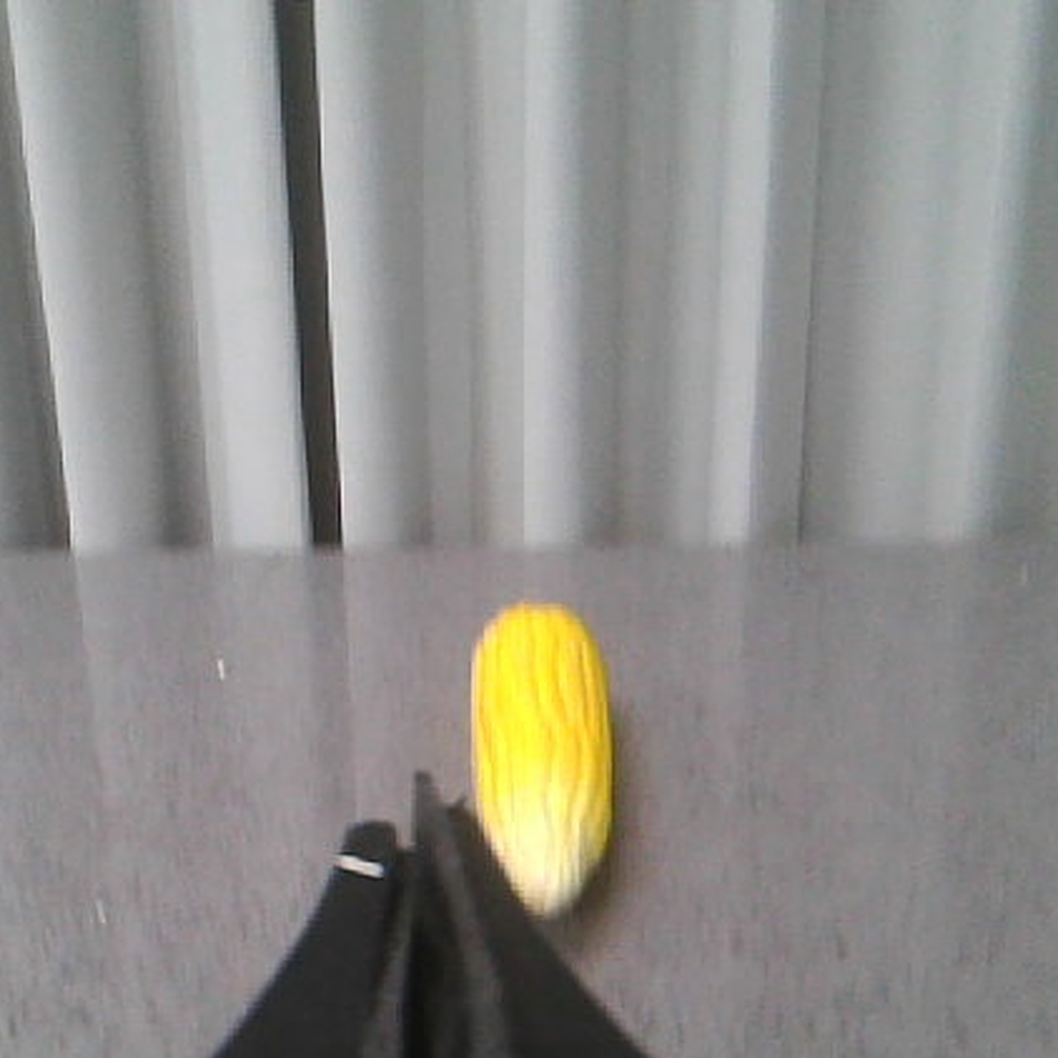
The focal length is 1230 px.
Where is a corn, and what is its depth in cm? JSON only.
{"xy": [540, 683], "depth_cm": 43.5}
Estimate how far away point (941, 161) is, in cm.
67.4
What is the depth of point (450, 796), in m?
0.450
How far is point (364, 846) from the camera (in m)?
0.107
